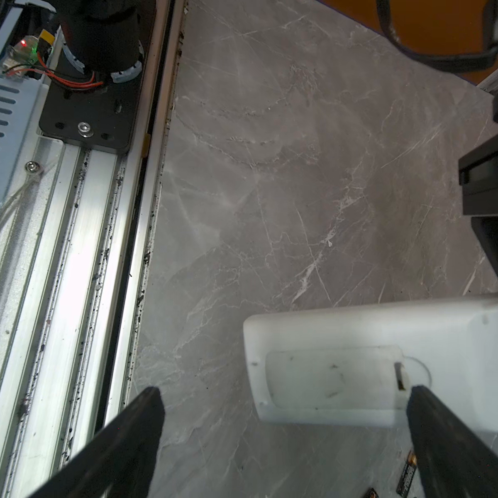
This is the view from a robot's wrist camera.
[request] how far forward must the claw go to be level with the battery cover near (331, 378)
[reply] around 2.0 centimetres
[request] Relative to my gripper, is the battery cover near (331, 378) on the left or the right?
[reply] right
